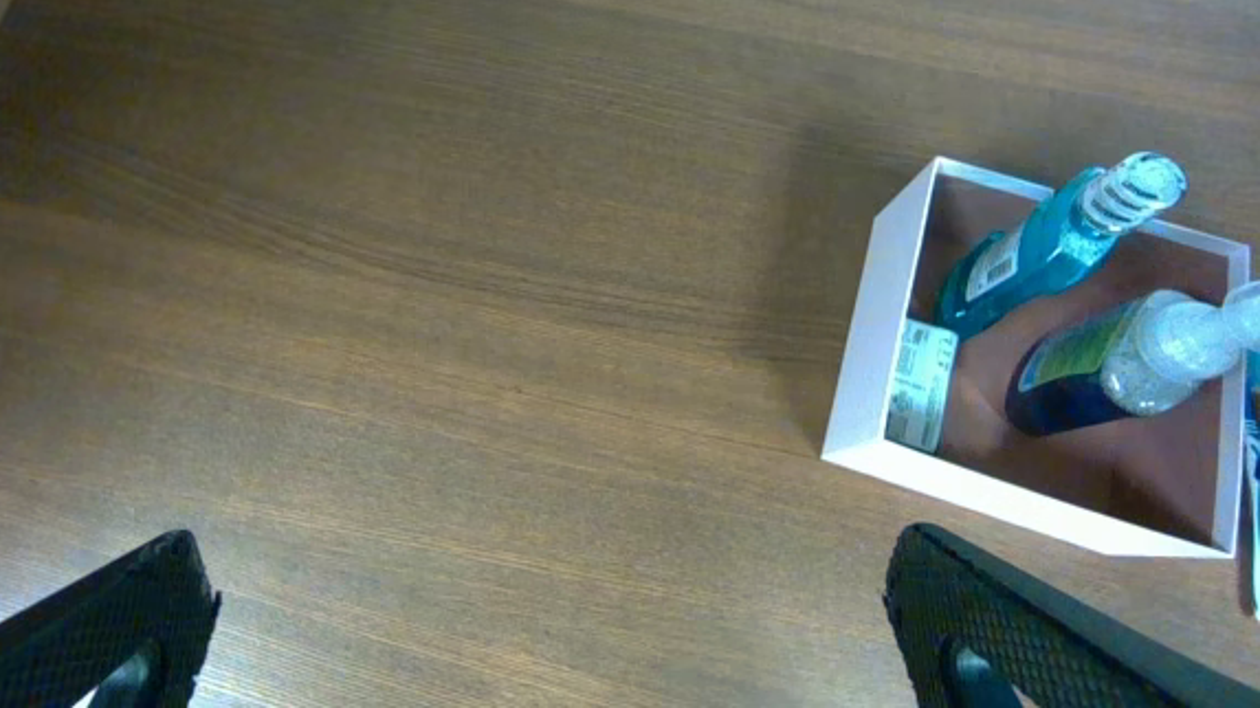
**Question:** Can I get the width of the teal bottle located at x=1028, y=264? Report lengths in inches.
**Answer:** 1.8 in

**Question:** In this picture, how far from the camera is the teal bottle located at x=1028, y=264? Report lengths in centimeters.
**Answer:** 41.1 cm

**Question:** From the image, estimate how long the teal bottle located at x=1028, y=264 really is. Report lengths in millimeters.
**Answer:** 177 mm

